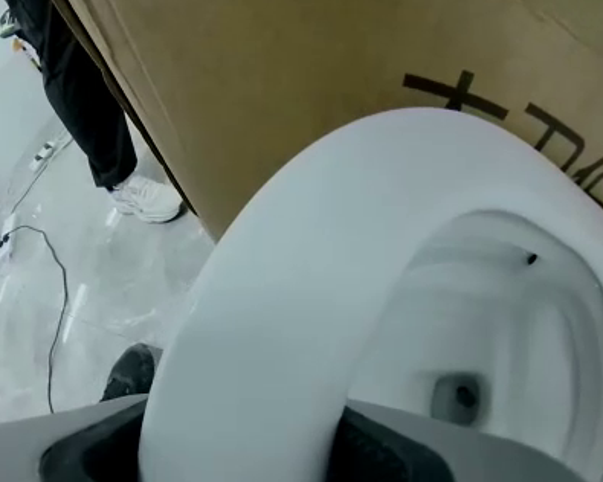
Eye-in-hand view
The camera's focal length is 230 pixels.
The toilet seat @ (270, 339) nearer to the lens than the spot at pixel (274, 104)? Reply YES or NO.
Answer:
YES.
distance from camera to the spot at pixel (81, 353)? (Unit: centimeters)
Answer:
37.2
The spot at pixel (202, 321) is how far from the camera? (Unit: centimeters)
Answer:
5.9
